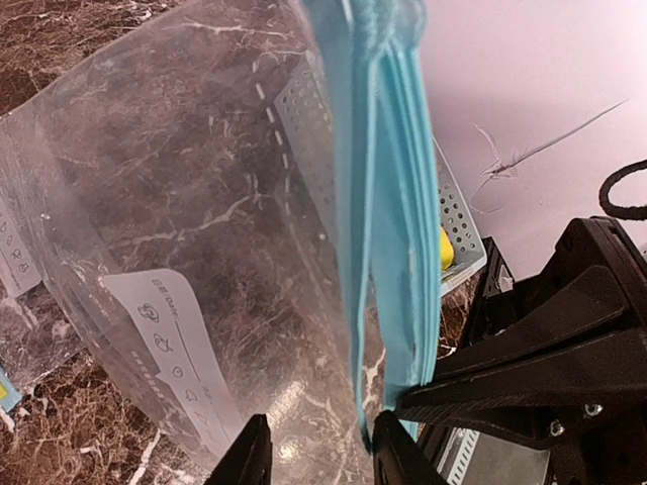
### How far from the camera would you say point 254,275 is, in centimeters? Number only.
30.1

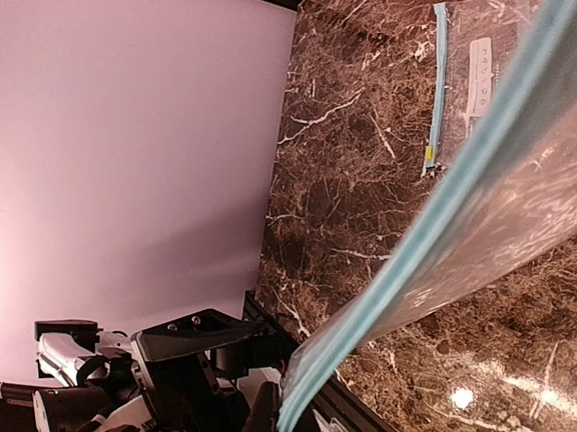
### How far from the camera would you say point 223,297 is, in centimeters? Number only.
78.0

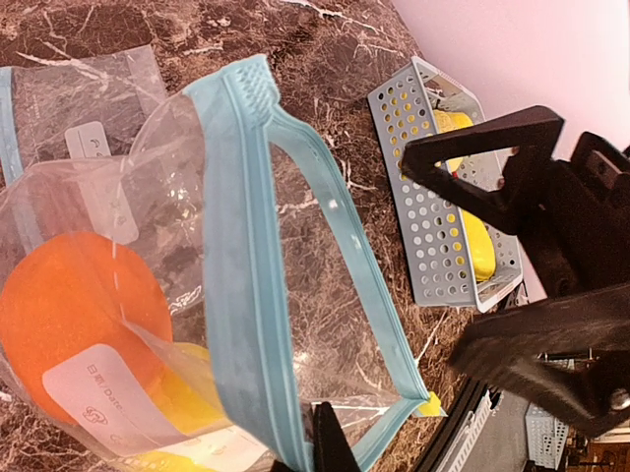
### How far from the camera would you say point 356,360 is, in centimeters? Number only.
30.2

